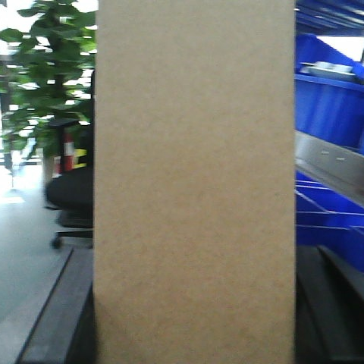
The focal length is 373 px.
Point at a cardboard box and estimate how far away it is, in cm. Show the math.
Pixel: (197, 174)
Edges: (95, 182), (293, 182)
Span in pixels = 293 - 95 = 198 px
Actual span ~ 4.6 cm
Distance = focal length * actual span / span in pixels = 373 * 4.6 / 198 = 8.7 cm
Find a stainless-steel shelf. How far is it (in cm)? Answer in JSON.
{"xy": [357, 178], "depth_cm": 88.4}
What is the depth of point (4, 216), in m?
2.540
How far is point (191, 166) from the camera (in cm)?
8.7
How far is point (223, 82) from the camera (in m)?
0.087
